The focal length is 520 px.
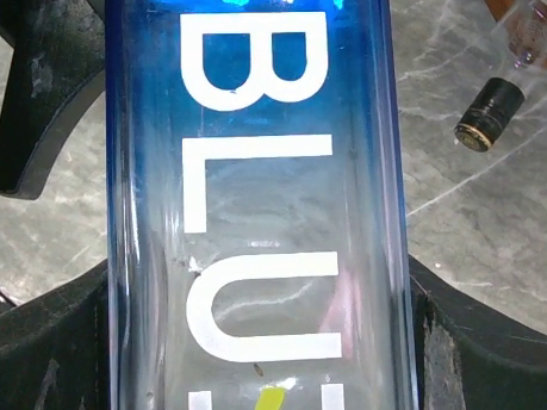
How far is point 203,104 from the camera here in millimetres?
104

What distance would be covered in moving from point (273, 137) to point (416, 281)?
0.137 feet

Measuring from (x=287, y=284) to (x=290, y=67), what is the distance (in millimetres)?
44

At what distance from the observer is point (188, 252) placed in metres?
0.100

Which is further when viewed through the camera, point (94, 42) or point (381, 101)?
point (94, 42)

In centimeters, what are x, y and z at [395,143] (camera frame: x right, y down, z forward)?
(2.5, -1.3, 10.5)

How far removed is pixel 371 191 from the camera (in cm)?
10.2

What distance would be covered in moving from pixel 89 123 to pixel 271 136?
40.7 centimetres

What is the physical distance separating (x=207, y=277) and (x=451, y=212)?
1.229ft

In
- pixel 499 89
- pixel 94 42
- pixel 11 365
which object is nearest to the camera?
pixel 11 365

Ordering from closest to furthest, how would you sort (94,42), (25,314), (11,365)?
(11,365) < (25,314) < (94,42)

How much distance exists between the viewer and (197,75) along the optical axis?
0.105m

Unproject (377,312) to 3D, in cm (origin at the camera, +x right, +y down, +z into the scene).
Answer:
(2.0, 2.0, 9.8)

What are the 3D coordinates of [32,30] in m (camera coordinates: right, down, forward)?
(-0.076, -0.055, 0.164)

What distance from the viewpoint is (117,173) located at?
0.103 m

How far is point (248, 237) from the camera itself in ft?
0.327

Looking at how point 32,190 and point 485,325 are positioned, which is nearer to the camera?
point 485,325

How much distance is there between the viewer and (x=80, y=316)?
93 millimetres

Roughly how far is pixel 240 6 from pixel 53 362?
0.247ft

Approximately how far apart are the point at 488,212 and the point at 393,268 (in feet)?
1.209

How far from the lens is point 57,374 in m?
0.083

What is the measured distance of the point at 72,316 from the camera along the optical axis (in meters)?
0.091
